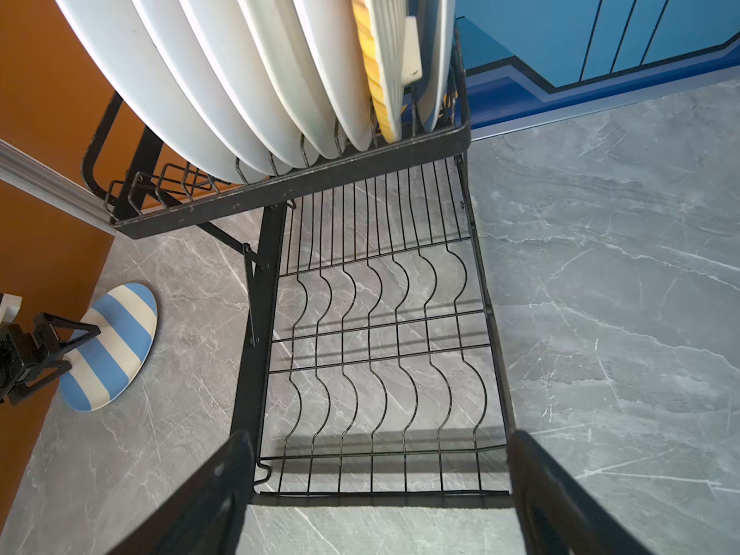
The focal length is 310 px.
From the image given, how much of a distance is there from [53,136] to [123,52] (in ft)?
1.969

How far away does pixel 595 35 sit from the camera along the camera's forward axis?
14.91 inches

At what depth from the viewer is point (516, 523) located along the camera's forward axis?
11.53 inches

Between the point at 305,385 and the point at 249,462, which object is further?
the point at 305,385

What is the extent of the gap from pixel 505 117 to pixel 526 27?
0.387 ft

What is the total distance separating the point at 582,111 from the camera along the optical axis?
427mm

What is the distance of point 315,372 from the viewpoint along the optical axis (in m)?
0.405

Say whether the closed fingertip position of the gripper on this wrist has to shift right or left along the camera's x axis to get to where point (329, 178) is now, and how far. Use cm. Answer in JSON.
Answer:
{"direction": "left", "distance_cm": 2.9}

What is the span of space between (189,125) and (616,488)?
425 mm

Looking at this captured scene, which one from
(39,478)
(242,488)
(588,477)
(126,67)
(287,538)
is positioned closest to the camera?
(242,488)

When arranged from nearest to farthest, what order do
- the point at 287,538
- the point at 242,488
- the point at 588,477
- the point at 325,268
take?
1. the point at 242,488
2. the point at 588,477
3. the point at 287,538
4. the point at 325,268

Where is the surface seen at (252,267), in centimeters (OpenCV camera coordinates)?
(-14.7, -1.3, 39.6)

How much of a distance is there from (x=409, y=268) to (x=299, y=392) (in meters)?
0.206

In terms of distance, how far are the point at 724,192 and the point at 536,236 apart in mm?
196

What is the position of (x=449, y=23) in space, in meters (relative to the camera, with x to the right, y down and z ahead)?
(0.033, -0.098, 0.126)

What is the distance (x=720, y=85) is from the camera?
37.4 cm

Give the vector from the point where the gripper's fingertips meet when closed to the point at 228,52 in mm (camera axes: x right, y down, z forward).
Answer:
(-67, -142, 43)

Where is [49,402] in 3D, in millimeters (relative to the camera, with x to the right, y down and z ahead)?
(-556, 203, 562)

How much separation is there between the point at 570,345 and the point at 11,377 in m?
0.716

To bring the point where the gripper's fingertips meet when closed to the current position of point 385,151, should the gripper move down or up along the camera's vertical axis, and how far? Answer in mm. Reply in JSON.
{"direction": "up", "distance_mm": 117}

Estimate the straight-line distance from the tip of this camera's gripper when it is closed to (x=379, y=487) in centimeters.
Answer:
29.4

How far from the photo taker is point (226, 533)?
8.3cm

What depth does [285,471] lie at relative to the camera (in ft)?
1.243

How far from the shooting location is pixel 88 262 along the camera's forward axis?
68.0cm

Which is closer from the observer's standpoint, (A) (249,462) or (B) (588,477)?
(A) (249,462)

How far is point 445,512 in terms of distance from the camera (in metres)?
0.315

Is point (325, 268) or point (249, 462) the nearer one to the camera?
point (249, 462)
